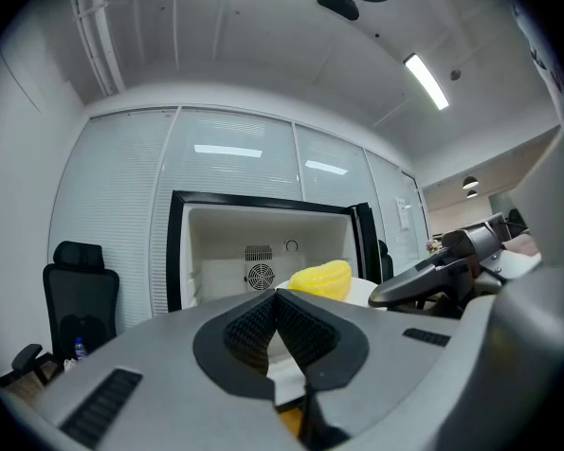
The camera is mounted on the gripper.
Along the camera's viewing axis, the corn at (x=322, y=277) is 167 mm out.
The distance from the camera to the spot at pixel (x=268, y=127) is 1133 mm.
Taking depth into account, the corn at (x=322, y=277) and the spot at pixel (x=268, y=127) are 1367 mm apart.
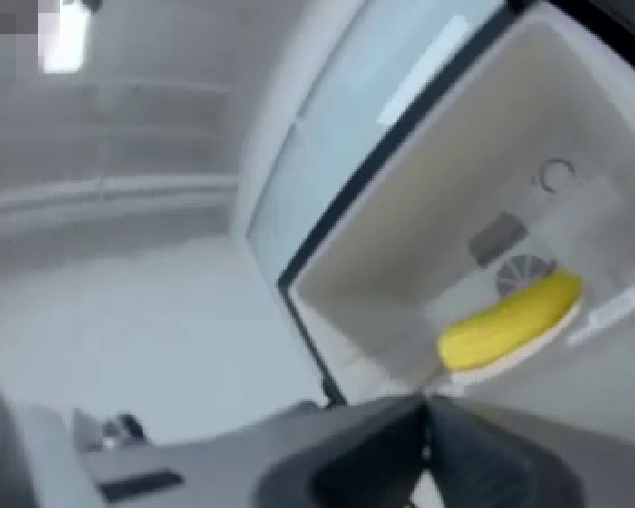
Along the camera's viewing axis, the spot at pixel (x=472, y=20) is 641 mm out.
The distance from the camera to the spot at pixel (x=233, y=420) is 1498 mm.
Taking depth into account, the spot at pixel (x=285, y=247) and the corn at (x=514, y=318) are 1610 mm apart.
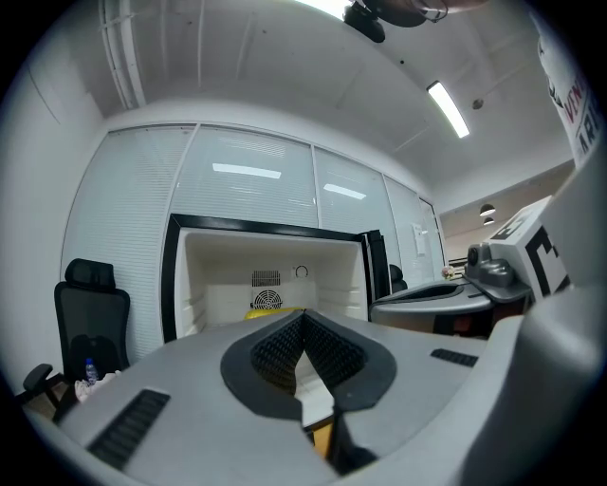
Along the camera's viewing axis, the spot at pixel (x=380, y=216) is 1462 mm out.
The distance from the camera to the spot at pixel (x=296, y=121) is 1301 mm.
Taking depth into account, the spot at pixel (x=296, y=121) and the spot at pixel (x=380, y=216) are 1410 mm apart.
